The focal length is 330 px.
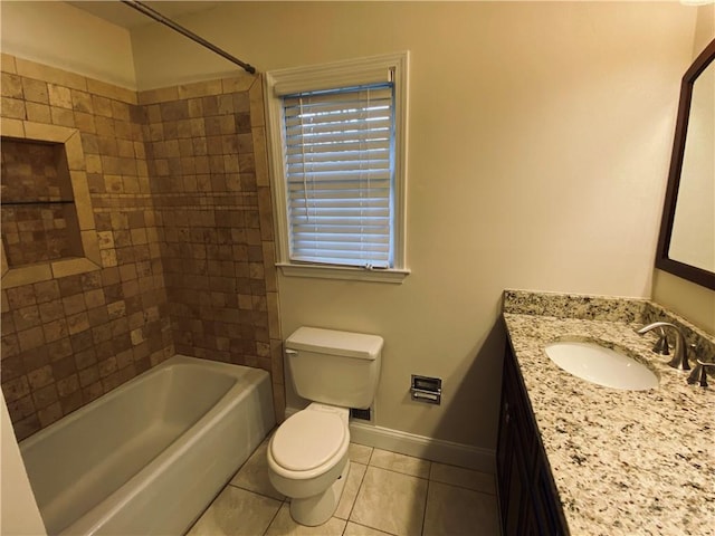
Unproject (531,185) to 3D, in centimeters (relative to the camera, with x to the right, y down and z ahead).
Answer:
(76, -36, 143)

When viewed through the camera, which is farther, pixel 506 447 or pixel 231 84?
pixel 231 84

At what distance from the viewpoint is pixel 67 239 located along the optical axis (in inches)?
69.1

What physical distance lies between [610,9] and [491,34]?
419 mm

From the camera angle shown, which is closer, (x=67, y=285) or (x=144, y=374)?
(x=67, y=285)

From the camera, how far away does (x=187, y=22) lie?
177 centimetres

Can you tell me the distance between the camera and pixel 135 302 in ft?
6.61

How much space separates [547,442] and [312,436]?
3.36 feet

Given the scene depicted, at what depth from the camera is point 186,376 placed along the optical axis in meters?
2.13

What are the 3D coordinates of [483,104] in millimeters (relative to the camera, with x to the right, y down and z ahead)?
(547, -713, 1423)

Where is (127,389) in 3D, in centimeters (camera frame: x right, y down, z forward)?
(-135, 71, 192)

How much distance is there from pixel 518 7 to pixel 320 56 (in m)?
0.87

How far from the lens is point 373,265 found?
1704 mm

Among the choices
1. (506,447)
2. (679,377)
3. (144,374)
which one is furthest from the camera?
(144,374)

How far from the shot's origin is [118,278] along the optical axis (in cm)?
192

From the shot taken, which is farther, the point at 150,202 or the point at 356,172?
the point at 150,202

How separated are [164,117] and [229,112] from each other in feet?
1.52

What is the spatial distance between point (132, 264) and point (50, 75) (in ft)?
3.27

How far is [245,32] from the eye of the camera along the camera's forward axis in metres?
1.67

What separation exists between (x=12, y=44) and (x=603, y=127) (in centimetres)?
255

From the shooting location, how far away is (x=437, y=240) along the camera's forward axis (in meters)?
1.60

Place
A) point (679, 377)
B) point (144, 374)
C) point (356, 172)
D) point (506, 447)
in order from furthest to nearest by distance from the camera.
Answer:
1. point (144, 374)
2. point (356, 172)
3. point (506, 447)
4. point (679, 377)

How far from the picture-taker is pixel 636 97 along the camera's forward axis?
1268 millimetres
